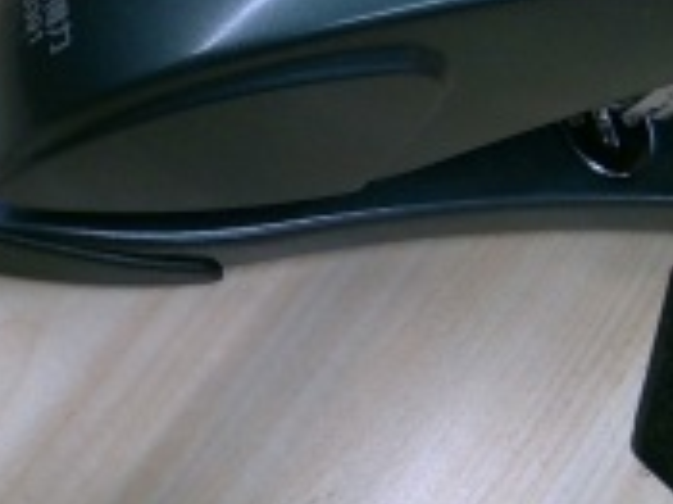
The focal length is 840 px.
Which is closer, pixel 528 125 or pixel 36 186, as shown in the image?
pixel 36 186

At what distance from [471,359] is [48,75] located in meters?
0.10

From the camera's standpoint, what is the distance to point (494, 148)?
0.18 m

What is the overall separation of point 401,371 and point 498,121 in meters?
0.05

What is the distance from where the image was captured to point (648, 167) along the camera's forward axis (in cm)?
19.4

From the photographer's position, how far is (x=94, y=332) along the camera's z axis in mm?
147

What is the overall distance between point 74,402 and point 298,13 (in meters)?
0.08

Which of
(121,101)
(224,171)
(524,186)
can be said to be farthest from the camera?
(524,186)

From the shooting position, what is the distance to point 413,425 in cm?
16.5

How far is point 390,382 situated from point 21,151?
8.5 centimetres

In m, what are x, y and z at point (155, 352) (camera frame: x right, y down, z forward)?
(-0.033, 0.018, 0.151)

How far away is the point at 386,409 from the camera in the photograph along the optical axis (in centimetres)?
16.4

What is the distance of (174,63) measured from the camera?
4.31 inches

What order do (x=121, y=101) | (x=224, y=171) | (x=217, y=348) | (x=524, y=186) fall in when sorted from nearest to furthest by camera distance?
(x=121, y=101) → (x=224, y=171) → (x=217, y=348) → (x=524, y=186)

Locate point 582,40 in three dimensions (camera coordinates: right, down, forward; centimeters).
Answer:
(3.2, -2.9, 12.3)

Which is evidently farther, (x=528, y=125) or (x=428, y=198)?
(x=428, y=198)

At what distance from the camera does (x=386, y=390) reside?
6.52 inches

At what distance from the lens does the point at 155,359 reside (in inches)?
5.91

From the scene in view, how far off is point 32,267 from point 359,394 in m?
0.07

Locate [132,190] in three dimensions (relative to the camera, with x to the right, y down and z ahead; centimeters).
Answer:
(-3.3, -1.0, 13.3)

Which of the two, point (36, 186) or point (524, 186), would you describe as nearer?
point (36, 186)

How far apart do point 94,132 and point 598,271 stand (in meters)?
0.12

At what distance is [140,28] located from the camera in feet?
0.36
